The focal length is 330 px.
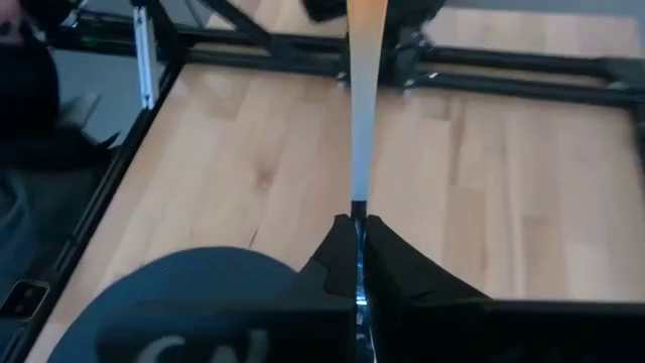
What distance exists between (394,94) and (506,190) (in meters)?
0.223

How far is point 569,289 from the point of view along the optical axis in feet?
1.273

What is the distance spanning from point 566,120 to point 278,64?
0.469 m

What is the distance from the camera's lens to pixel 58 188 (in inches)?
18.81

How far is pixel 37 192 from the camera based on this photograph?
471 mm

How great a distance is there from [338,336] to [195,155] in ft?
1.672

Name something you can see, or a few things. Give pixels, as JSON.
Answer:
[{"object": "orange utensil", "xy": [362, 92]}]

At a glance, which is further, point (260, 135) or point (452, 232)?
point (260, 135)

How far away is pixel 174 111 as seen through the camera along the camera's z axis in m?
0.542

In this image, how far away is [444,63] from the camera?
546mm

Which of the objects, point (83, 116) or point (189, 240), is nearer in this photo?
point (189, 240)

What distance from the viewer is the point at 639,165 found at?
451mm

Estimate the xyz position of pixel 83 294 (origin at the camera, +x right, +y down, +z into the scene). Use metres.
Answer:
(-0.306, 0.148, 0.411)

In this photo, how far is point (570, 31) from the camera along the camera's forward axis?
56.1cm

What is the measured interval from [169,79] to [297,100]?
233 millimetres

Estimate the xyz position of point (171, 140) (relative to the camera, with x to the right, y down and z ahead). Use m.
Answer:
(-0.239, -0.062, 0.514)

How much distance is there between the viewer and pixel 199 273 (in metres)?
0.410

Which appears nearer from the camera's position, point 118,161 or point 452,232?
point 452,232
